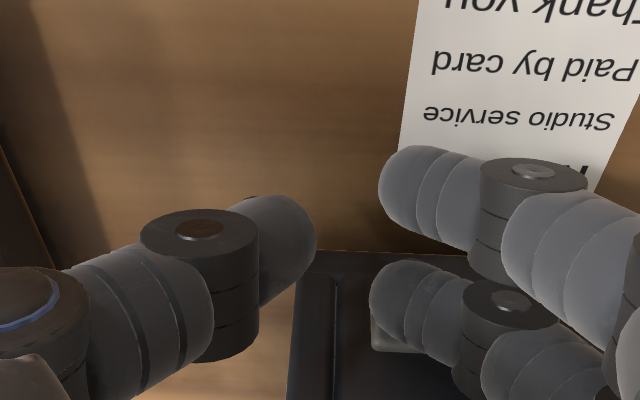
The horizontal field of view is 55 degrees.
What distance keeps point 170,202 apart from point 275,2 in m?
0.07

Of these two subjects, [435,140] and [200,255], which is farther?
[435,140]

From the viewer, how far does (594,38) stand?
0.14m

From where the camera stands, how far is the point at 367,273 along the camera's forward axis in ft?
0.58

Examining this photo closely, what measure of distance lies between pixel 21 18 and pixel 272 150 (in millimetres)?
68

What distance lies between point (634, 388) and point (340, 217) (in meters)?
0.12

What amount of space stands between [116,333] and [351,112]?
84mm

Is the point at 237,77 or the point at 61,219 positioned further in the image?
the point at 61,219

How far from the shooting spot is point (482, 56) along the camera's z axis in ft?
0.47

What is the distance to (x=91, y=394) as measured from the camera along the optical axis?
0.10 meters

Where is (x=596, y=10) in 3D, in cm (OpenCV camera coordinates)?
(6.1, -4.2, 13.4)

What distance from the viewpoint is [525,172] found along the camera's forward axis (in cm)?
12.3

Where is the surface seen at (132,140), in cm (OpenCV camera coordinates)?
(-5.1, -1.6, 16.8)

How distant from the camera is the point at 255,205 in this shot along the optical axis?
0.14 metres

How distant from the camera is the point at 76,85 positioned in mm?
156

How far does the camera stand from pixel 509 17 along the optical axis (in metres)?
0.14

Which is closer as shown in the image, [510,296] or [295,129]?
[510,296]

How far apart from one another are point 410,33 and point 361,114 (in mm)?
26

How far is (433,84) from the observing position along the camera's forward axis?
5.91 inches

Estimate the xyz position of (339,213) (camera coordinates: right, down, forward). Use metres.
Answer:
(0.006, 0.004, 0.184)

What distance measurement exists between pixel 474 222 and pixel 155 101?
0.09 m

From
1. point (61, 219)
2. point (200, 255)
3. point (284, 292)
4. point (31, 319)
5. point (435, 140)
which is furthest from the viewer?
point (284, 292)

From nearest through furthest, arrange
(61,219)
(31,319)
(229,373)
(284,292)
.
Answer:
(31,319)
(61,219)
(284,292)
(229,373)
